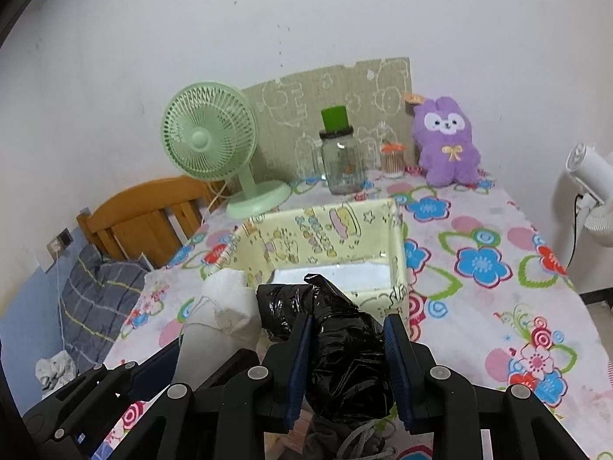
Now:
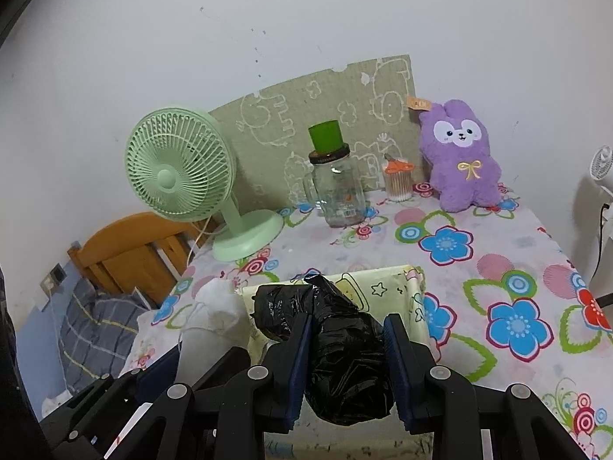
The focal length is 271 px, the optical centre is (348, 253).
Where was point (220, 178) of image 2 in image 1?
[245, 144]
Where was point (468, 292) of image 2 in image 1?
[442, 240]
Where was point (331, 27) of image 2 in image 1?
[345, 30]
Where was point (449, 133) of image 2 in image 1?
[437, 122]
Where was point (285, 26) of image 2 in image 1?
[307, 26]
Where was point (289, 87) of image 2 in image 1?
[306, 77]
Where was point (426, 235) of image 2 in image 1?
[412, 201]
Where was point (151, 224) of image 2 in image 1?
[166, 190]
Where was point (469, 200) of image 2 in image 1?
[450, 177]
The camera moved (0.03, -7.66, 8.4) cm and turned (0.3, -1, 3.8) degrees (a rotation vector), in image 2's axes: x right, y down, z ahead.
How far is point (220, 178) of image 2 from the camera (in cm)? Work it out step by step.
In image 1: (245, 144)
Lens distortion: too large to triangulate
Estimated depth ≈ 39.1 cm
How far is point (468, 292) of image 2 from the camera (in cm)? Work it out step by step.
In image 1: (442, 240)
Lens distortion: too large to triangulate
Estimated depth ≈ 30.8 cm
